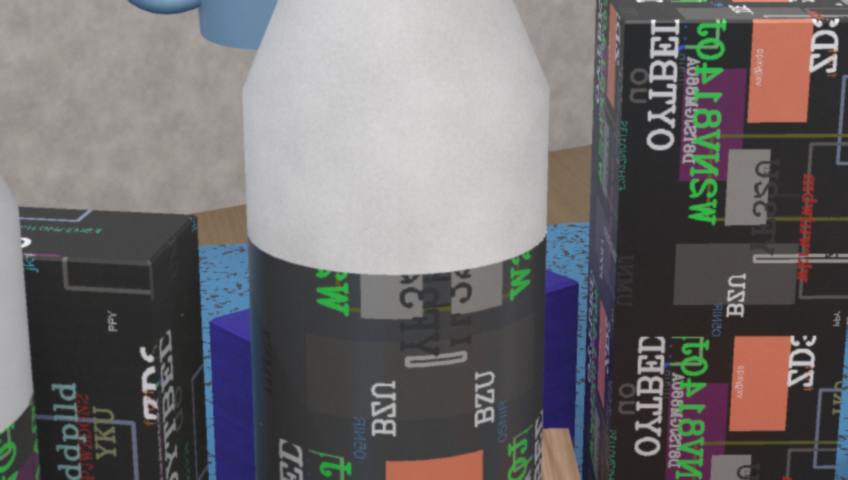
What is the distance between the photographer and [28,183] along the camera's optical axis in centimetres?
357.7

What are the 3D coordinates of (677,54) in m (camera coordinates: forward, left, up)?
(0.466, -0.070, 0.051)

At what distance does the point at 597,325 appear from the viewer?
532 millimetres

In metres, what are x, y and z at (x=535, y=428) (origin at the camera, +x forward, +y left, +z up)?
(0.429, -0.028, -0.048)

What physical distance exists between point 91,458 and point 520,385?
10.6 centimetres

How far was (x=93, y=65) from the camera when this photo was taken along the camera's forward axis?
11.770ft

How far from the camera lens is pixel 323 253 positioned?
39.4 centimetres

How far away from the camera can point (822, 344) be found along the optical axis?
493mm

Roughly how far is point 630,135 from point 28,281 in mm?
177

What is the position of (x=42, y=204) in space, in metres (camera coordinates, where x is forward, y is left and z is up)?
(3.606, 0.818, 0.076)

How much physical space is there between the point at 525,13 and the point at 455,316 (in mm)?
3823

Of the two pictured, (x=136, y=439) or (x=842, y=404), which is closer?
(x=136, y=439)

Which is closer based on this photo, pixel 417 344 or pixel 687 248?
pixel 417 344

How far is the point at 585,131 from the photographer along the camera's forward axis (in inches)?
172.09

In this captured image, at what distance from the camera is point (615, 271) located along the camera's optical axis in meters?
0.486

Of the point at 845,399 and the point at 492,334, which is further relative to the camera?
the point at 845,399

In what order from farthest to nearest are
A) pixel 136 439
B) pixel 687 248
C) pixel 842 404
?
pixel 842 404 → pixel 687 248 → pixel 136 439

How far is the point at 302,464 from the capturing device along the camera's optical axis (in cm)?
41.5

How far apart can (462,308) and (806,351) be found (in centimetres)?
14.1

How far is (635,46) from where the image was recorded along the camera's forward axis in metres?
0.465

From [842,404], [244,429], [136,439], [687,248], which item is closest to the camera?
[136,439]

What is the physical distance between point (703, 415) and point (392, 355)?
0.138 meters

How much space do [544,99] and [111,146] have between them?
10.938ft
